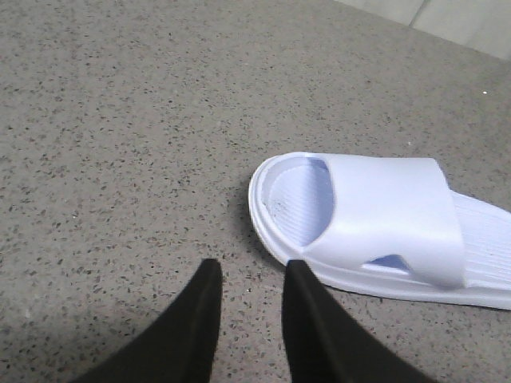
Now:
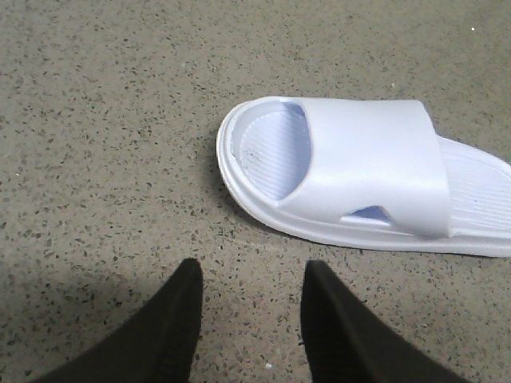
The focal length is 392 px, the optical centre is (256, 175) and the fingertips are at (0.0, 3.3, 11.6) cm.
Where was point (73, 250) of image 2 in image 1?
[119, 286]
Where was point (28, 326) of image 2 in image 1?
[76, 355]
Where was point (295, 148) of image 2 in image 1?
[318, 199]
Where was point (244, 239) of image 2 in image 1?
[271, 283]
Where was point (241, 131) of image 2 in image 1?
[271, 182]
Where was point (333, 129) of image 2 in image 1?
[354, 182]
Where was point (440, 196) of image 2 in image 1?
[454, 248]
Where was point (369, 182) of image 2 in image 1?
[387, 232]
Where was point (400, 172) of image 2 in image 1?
[416, 224]
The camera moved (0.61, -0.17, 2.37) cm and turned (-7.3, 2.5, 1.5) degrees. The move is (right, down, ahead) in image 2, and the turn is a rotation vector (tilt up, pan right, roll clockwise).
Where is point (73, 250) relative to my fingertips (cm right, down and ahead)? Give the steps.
Same point in image 1: (119, 286)
Lens distortion: small
With the camera's turn undone = (119, 286) rotated by (7.3, -2.5, -1.5) degrees = (106, 239)
Disparity in x = 106 - 73 = 33 px
Pixels from centre = 106 - 256 = -150 px
Depth = (focal length × move right - pixels from centre × move ahead) / disparity = (392 × 0.61 - (-150) × 2.37) / 33 = (239.12 - (-355.5)) / 33 = 594.62 / 33 = 18.0 cm
Right of the camera = (x - centre x) × depth / focal length = (73 - 256) × 18.0 / 392 = -8.4 cm
Down from the camera = (y - centre y) × depth / focal length = (250 - 175) × 18.0 / 392 = 3.4 cm
Offset = (right, down, depth) - fingertips = (-8.4, 3.4, 18.0) - (0.0, 3.3, 11.6) = (-8.4, 0.1, 6.4) cm
Is that point where the fingertips would close? no
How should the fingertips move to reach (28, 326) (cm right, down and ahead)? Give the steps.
Same point in image 1: (76, 355)
Lens distortion: small
With the camera's turn undone = (76, 355) rotated by (7.3, -2.5, -1.5) degrees = (68, 305)
Disparity in x = 68 - 28 = 40 px
Pixels from centre = 68 - 256 = -188 px
Depth = (focal length × move right - pixels from centre × move ahead) / disparity = (392 × 0.61 - (-188) × 2.37) / 40 = (239.12 - (-445.56)) / 40 = 684.68 / 40 = 17.1 cm
Right of the camera ≈ -9.8 cm
Down from the camera ≈ 6.5 cm
Offset = (right, down, depth) - fingertips = (-9.8, 6.5, 17.1) - (0.0, 3.3, 11.6) = (-9.8, 3.2, 5.5) cm
Is that point where the fingertips would close? no
